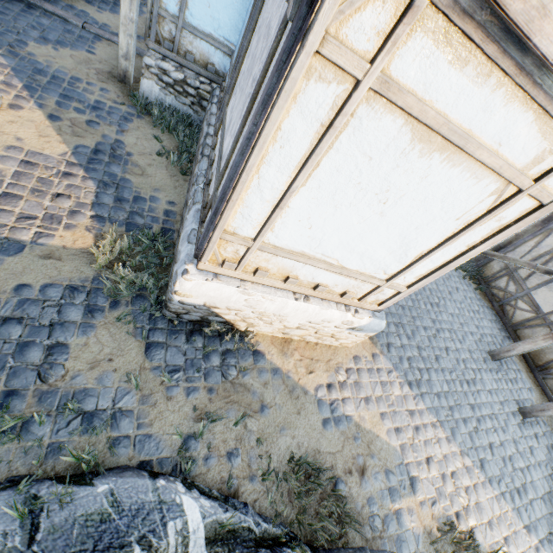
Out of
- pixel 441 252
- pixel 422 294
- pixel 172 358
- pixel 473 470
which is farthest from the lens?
pixel 422 294

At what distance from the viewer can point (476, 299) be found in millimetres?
8836

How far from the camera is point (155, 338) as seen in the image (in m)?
3.66

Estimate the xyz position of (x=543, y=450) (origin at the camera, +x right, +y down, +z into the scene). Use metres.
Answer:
(6.09, 3.98, 6.32)

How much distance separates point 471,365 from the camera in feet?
22.2

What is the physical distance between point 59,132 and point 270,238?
444 centimetres

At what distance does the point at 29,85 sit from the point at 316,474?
7852mm

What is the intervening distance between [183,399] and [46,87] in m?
6.05

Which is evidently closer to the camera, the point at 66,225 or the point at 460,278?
the point at 66,225

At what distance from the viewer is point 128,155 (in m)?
5.11

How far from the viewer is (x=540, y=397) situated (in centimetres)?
749

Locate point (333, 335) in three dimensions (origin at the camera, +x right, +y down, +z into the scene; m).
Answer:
(0.95, 1.00, 4.66)

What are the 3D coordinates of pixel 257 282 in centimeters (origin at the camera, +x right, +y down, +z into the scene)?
(-24, 7, 362)

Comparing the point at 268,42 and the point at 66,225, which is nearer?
the point at 268,42

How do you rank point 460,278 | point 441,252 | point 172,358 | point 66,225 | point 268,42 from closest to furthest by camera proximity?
point 268,42 → point 441,252 → point 172,358 → point 66,225 → point 460,278

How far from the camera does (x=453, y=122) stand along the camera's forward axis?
2.05 metres

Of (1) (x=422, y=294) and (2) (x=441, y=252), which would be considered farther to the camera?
(1) (x=422, y=294)

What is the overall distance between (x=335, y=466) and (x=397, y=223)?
340 cm

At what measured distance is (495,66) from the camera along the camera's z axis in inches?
69.8

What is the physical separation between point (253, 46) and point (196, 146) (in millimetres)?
3092

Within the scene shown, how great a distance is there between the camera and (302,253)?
3.26m

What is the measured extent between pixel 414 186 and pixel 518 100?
0.84 meters

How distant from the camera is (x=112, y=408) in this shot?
3061mm
